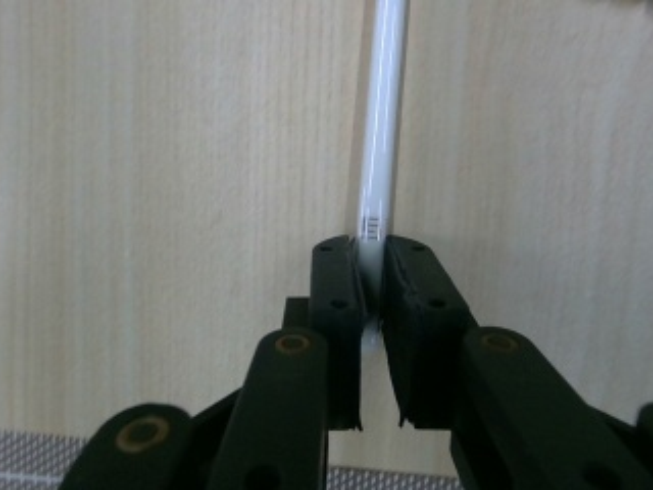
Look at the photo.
1. how far apart the spot at pixel (243, 284) and the spot at pixel (590, 25)
Answer in cm.
10.3 cm.
2. distance camera the white chopstick at pixel (382, 113)
Answer in cm.
10.6 cm.
3. Find the distance between the spot at pixel (590, 25) and the camera. Answer in cm.
10.0 cm.
4. What's the distance from my viewpoint to the spot at pixel (243, 284), in cm?
11.5 cm.
5. Find the depth of the spot at pixel (623, 339). Answer in cm.
10.8 cm.
6. From this vantage point, how far off is the spot at pixel (129, 231), in cm?
11.6 cm.
7. what depth is the spot at pixel (503, 180) at
Answer in cm.
10.6 cm.
